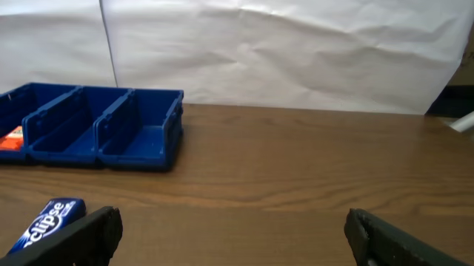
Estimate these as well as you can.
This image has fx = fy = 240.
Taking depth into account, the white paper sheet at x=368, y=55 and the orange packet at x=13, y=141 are 683 millimetres apart.
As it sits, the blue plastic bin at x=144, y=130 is 82 millimetres tall.
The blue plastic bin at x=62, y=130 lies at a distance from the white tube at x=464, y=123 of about 845 millimetres.
